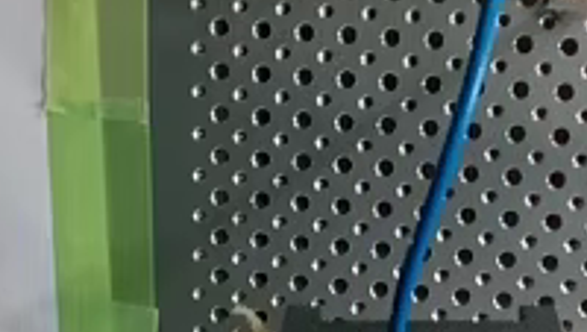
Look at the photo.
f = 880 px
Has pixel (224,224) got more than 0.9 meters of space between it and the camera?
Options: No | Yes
No
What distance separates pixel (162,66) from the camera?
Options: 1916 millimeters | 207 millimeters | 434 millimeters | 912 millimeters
434 millimeters
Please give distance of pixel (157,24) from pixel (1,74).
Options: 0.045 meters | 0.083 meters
0.083 meters
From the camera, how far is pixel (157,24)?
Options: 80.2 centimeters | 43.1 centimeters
43.1 centimeters
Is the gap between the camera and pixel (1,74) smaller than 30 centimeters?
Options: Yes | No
No
